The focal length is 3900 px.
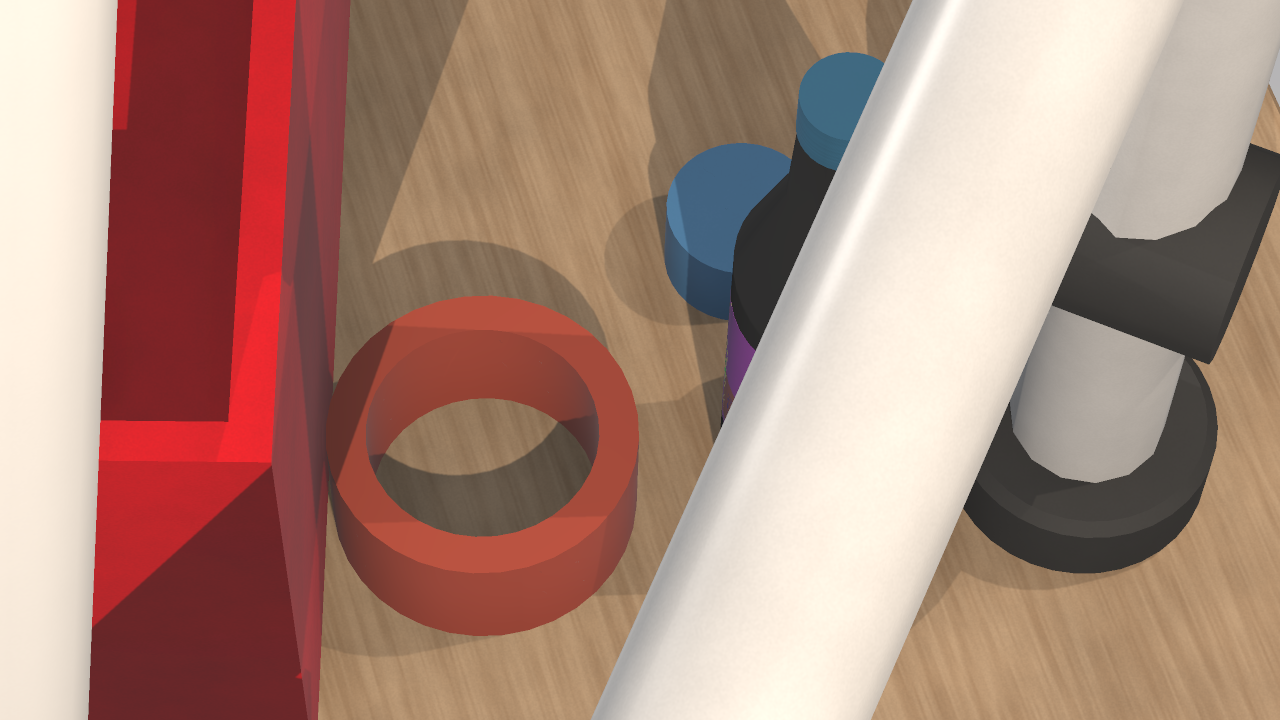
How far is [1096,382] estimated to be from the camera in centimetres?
121.9

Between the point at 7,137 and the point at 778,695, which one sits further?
the point at 778,695

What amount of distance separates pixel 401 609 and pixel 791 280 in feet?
1.695

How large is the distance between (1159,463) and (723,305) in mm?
161

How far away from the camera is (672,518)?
130.8 centimetres

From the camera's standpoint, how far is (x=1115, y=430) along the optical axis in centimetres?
124.6

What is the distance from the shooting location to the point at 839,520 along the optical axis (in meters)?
0.763

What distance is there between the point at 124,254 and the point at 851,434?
24.61 inches

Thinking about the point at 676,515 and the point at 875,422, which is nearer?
the point at 875,422

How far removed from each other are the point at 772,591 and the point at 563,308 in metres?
0.590

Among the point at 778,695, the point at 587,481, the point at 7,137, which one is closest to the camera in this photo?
the point at 7,137

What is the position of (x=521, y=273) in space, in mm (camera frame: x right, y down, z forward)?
(-41, -30, 1352)

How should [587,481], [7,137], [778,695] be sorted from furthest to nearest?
[587,481] → [778,695] → [7,137]

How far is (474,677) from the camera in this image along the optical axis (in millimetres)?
1278

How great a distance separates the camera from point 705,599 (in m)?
0.765

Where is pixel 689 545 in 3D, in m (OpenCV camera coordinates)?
(0.010, 0.037, 0.774)

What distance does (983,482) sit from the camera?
128.0 centimetres

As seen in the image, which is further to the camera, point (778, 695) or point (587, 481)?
point (587, 481)

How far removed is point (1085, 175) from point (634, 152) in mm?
598

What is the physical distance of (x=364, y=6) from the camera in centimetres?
140.4

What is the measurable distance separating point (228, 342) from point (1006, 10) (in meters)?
0.595

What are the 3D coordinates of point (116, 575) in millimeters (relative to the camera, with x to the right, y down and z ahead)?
(-152, 62, 1131)

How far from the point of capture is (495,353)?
4.265 ft
